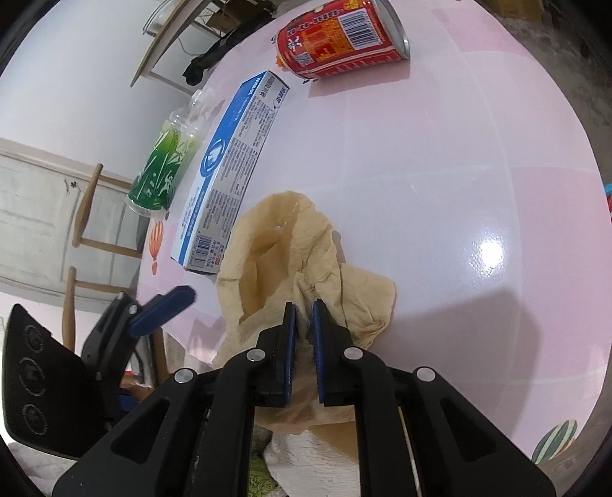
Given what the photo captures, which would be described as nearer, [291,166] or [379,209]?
[379,209]

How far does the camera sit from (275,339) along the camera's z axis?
90mm

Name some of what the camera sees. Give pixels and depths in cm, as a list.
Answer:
- napkin (283, 252): 13.3 cm

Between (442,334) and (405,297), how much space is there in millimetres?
26

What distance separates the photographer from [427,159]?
0.105m

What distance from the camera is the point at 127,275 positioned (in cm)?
131.6

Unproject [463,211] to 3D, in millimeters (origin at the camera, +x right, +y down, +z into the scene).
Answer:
(75, -19, 90)

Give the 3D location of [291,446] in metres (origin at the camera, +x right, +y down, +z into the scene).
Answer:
(-0.010, 0.168, 0.153)

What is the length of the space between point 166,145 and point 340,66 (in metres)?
0.278

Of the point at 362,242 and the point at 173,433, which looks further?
the point at 362,242

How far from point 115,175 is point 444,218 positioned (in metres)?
1.640

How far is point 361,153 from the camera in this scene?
5.19 inches

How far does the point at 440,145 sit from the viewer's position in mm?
101

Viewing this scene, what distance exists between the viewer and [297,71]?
148mm

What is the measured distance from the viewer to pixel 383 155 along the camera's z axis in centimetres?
12.2

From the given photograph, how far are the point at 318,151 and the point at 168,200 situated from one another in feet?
0.965

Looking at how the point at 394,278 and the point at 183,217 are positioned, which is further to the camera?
the point at 183,217

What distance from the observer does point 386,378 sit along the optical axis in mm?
63
